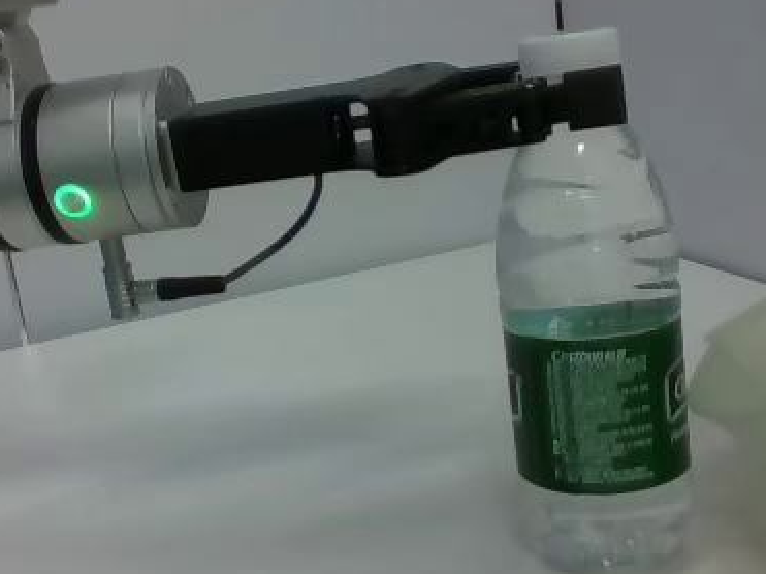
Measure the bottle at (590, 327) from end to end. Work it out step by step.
Actual span ≈ 14.8 cm
Endpoints: (579, 130), (605, 573)
Apparent span = √((605 - 579)² + (573 - 130)²) = 444 px
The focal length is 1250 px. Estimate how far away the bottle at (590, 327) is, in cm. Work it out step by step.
Distance from the camera = focal length × actual span / apparent span = 1250 × 14.8 / 444 = 41.7 cm
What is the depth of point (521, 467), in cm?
43.3
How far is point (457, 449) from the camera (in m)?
0.539
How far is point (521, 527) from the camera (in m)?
0.461
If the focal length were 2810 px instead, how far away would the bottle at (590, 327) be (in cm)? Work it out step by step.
Distance from the camera = focal length × actual span / apparent span = 2810 × 14.8 / 444 = 93.7 cm
